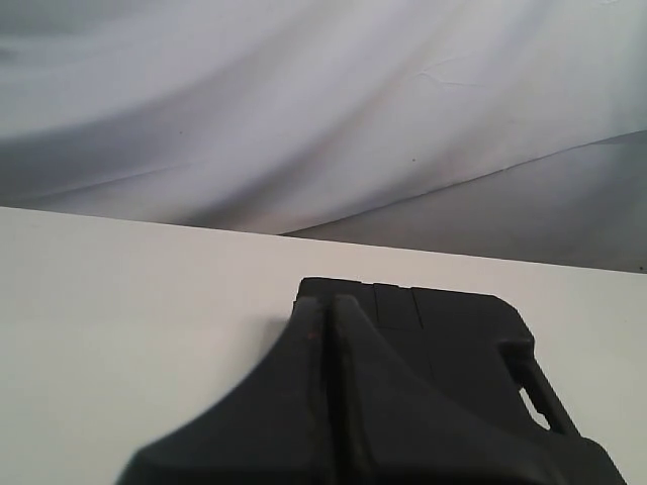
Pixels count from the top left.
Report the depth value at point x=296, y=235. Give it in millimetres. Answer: 1022
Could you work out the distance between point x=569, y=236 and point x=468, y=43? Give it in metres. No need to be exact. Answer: 0.47
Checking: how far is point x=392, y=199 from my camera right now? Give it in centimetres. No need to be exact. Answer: 100
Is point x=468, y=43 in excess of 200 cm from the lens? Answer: no
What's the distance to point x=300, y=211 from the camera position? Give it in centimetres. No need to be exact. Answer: 100
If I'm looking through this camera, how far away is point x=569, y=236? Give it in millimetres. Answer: 1055
